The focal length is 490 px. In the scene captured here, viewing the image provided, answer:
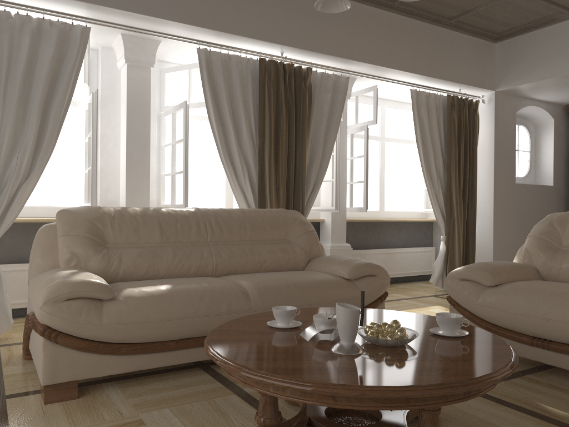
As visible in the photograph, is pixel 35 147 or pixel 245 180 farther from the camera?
pixel 245 180

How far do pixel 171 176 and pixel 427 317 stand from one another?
281cm

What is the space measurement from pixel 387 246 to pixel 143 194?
3.17m

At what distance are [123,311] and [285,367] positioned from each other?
114 cm

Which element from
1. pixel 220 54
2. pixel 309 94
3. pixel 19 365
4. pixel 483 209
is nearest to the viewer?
pixel 19 365

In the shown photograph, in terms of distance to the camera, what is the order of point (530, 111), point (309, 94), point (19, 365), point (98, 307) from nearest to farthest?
point (98, 307)
point (19, 365)
point (309, 94)
point (530, 111)

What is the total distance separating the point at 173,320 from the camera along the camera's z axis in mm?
2473

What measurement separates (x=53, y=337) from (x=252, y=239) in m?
1.50

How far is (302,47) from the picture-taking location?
4.32 m

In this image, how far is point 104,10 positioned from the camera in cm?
353

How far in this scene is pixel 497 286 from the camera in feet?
9.60

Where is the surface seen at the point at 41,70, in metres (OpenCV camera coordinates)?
(-1.68, -0.99, 3.41)

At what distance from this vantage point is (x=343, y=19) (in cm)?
456

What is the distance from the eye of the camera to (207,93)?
13.3ft

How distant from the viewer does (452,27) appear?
5255 millimetres

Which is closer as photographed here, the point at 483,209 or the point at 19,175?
the point at 19,175

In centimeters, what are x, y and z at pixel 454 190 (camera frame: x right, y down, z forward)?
(188, -25, 545)

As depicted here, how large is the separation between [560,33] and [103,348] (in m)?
5.24

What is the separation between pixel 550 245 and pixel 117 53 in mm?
3657

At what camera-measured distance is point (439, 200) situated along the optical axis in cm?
552

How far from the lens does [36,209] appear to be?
13.6 ft

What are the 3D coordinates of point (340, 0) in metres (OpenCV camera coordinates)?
(0.26, -0.98, 2.27)

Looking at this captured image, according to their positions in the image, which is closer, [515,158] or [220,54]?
[220,54]
